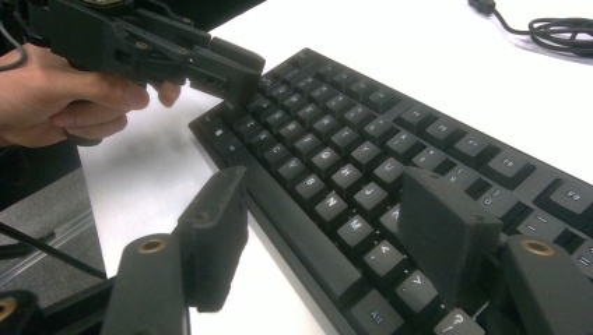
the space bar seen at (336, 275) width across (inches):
0.7
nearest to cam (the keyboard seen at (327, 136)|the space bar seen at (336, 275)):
space bar
